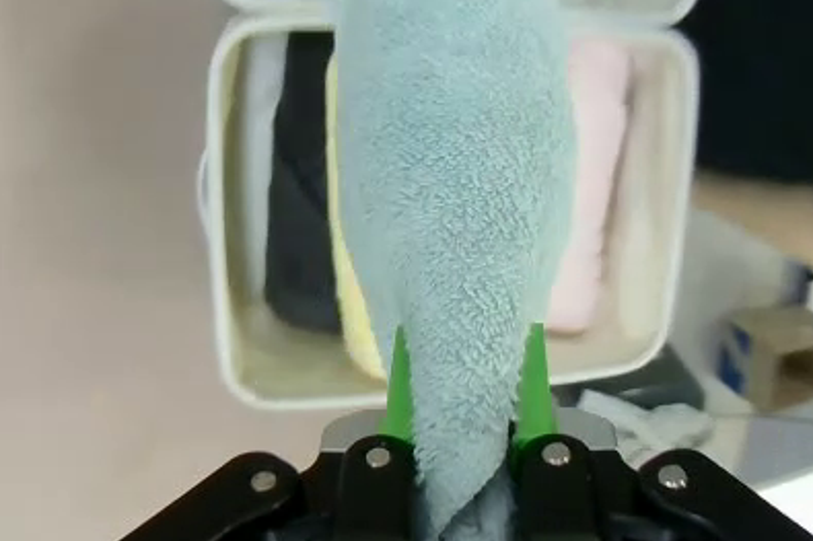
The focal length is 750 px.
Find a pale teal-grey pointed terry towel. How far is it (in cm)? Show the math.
Location: (449, 52)
Opposite edges: (341, 184), (571, 179)
Size in the image = √((571 − 341)² + (184 − 179)²) = 230 px
Actual size ≈ 4.9 cm
Depth = focal length × actual size ÷ size in the image = 750 × 4.9 ÷ 230 = 16.0 cm
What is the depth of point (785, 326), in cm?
172.9
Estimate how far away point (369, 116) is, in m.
0.156
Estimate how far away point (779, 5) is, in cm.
50.1
